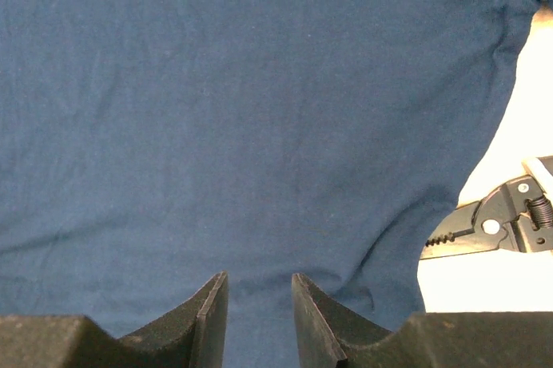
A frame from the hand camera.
1. Is the clothing at (194,139) positioned to the left or right of the gripper in this frame?
left
2. With 5 cm more along my pointing direction, would I still be short of the clothing at (194,139)?
Yes
